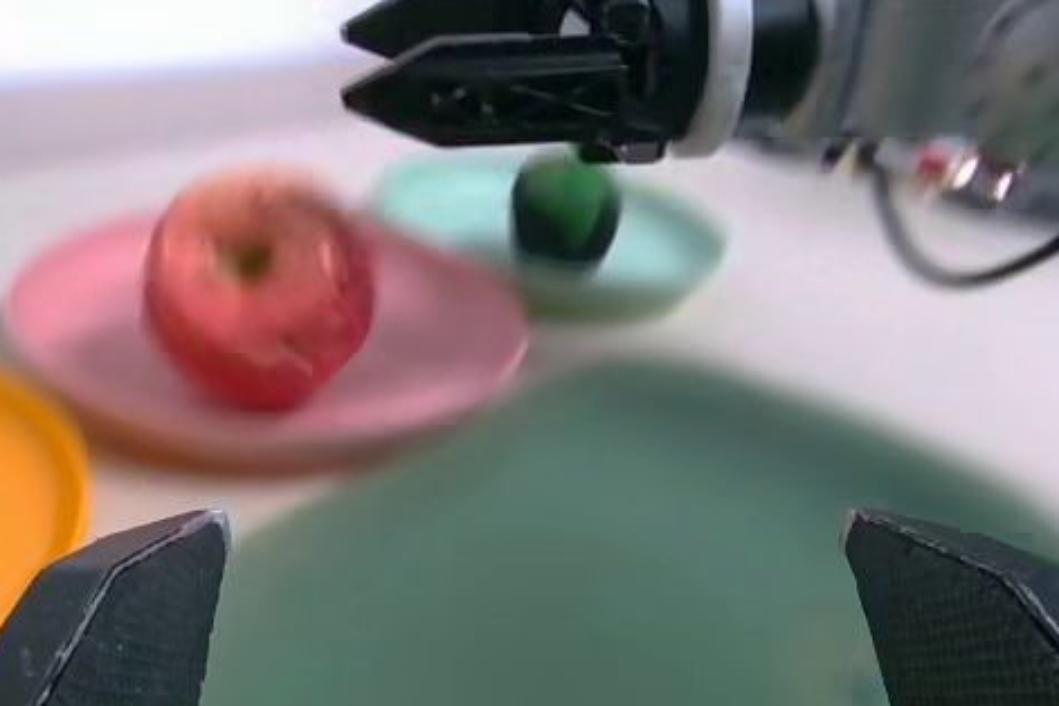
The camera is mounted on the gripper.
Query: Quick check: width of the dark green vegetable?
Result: roughly 2.1 inches
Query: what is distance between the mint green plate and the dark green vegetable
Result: Roughly 3.7 inches.
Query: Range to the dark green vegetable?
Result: 17.1 inches.
